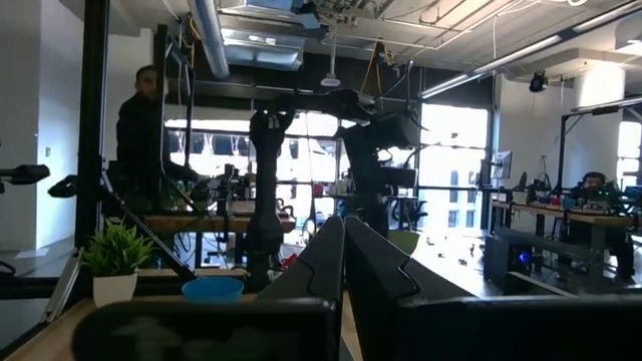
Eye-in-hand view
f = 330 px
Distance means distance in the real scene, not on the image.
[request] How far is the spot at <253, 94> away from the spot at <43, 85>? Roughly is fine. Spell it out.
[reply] two hundred forty-three centimetres
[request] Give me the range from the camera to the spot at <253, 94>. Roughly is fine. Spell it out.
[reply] four hundred eighty-seven centimetres
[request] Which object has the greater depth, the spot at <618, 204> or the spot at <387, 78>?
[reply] the spot at <387, 78>
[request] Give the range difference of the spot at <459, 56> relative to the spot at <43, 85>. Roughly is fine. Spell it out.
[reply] one hundred thirty-eight centimetres
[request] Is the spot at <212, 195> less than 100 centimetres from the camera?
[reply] no
